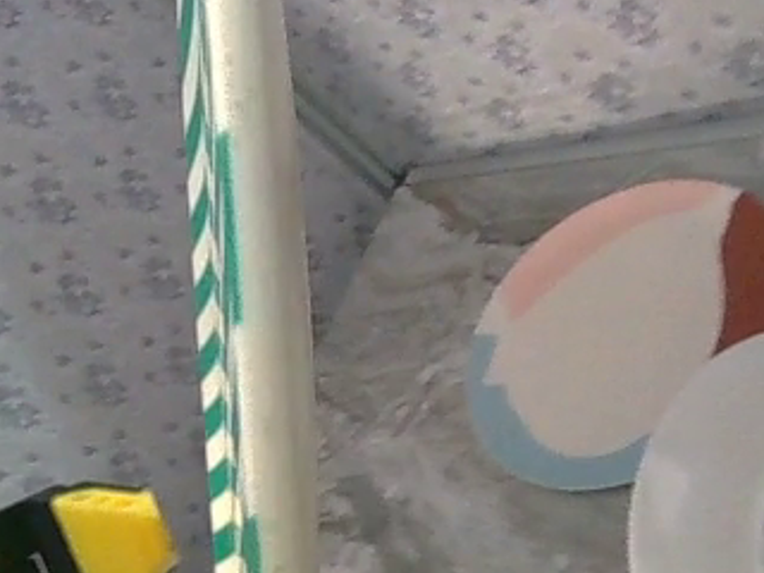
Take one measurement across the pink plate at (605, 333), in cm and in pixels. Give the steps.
Actual size ≈ 25.6 cm
Opposite edges: (488, 452), (752, 196)
Size in the image = √((752 − 488)² + (452 − 196)²) = 368 px
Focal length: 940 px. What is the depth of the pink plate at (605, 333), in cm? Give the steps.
Distance from the camera = focal length × actual size ÷ size in the image = 940 × 25.6 ÷ 368 = 65.4 cm
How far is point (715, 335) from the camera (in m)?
0.607
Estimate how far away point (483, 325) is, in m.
0.773
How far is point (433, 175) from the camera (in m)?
0.960
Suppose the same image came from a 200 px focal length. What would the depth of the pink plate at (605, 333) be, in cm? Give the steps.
Distance from the camera = focal length × actual size ÷ size in the image = 200 × 25.6 ÷ 368 = 13.9 cm
